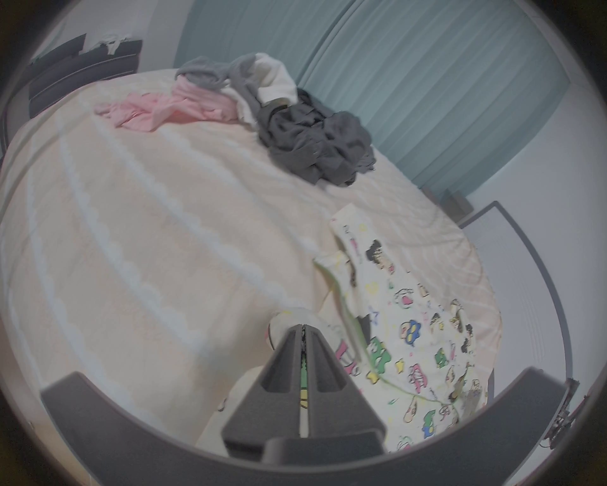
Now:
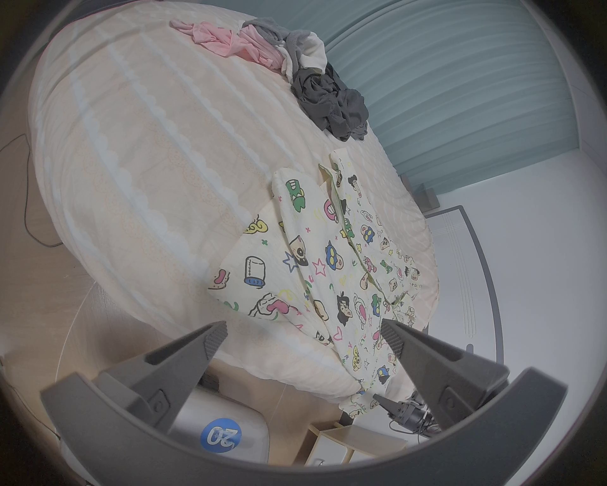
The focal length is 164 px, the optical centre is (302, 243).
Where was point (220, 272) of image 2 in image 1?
out of view
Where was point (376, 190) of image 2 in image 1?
[408, 233]
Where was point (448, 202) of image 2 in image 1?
[481, 201]
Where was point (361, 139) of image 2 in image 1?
[371, 168]
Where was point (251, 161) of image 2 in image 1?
[173, 334]
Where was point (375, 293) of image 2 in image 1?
[428, 411]
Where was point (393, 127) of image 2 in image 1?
[399, 139]
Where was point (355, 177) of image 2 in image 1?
[376, 242]
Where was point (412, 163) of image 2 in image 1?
[430, 171]
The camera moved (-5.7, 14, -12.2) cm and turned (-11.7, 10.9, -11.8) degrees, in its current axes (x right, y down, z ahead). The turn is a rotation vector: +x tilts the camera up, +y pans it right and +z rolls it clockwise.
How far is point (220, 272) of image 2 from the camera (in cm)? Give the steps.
Match in image 1: out of view, so can't triangulate
Depth by eye ≈ 14.9 cm
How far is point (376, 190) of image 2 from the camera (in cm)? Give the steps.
Match in image 1: (408, 233)
Lens distortion: too large to triangulate
Depth by eye ≈ 57.4 cm
